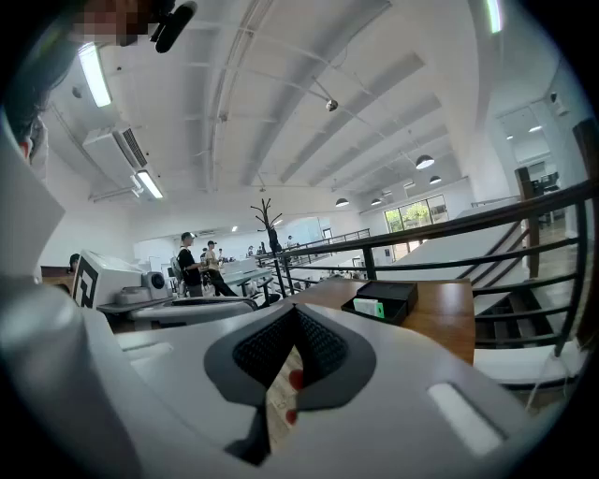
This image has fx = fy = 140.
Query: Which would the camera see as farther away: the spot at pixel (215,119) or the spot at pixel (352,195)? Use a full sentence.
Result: Of the spot at pixel (215,119) and the spot at pixel (352,195), the one sitting further away is the spot at pixel (352,195).
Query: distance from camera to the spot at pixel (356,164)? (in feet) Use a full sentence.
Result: The distance between the lens and the spot at pixel (356,164) is 14.7 ft.
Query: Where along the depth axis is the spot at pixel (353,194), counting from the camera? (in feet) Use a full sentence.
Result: Along the camera's viewing axis, the spot at pixel (353,194) is 19.7 ft out.
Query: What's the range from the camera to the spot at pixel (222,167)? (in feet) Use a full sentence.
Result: The spot at pixel (222,167) appears at a camera distance of 10.8 ft.
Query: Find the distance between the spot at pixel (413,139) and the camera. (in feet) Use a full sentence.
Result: The spot at pixel (413,139) has a depth from the camera of 10.0 ft.
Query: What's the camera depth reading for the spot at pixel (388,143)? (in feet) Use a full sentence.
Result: From the lens, the spot at pixel (388,143) is about 11.2 ft away.
